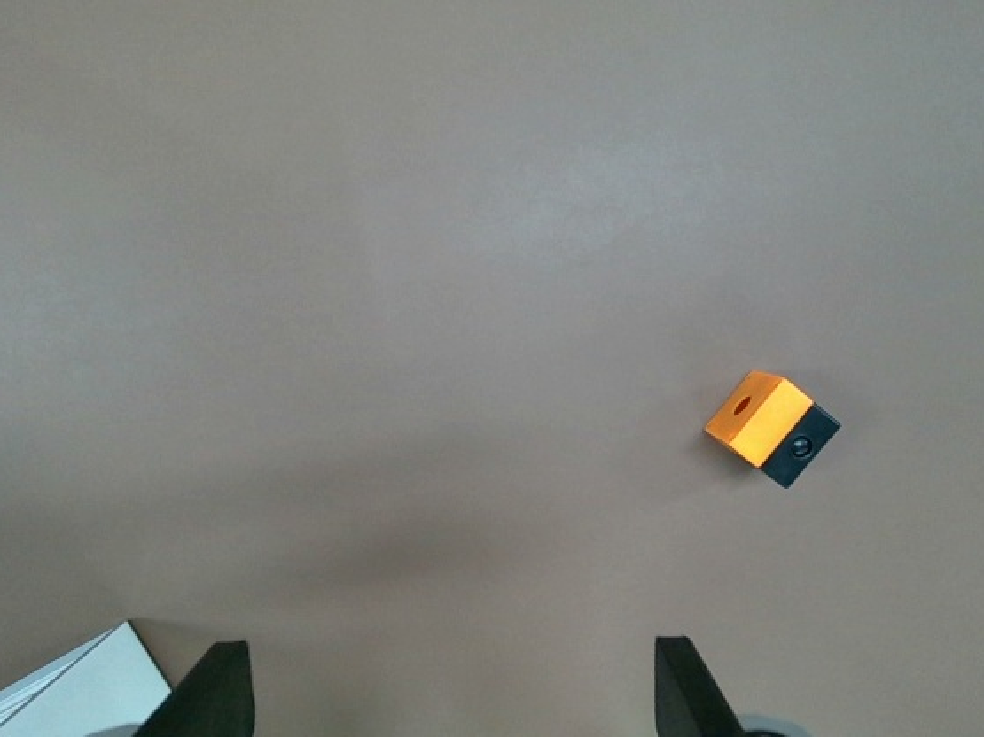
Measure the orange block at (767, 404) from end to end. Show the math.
Physical size ≈ 7.4 cm
Edge pixels: (731, 449), (788, 379)
Apparent size = √((788 − 731)² + (449 − 379)²) = 90 px
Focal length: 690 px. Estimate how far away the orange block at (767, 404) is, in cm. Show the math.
Depth = focal length × physical size / apparent size = 690 × 7.4 / 90 = 56.7 cm
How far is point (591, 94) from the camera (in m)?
0.60
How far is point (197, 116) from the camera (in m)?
0.60
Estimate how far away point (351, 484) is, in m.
0.65
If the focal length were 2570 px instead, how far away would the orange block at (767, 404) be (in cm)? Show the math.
Depth = focal length × physical size / apparent size = 2570 × 7.4 / 90 = 211.3 cm
